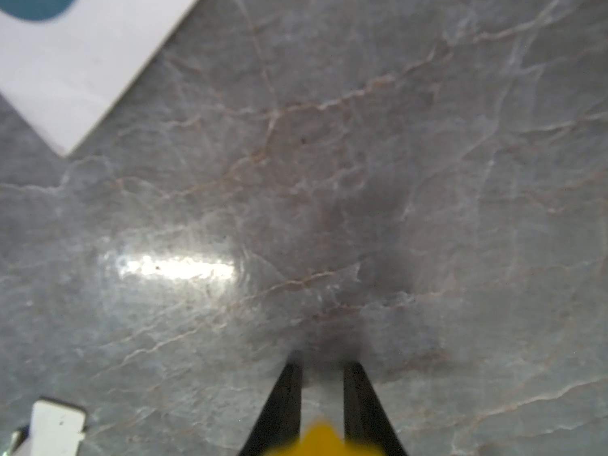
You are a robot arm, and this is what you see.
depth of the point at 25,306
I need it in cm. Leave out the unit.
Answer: 8.9
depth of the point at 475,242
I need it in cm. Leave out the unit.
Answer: 7.5
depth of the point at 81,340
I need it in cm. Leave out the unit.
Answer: 9.3
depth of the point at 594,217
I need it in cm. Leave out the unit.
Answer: 7.1
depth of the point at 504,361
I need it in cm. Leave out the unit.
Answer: 9.2
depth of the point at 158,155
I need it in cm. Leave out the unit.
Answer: 6.8
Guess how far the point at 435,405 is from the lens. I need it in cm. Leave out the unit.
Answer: 10.1
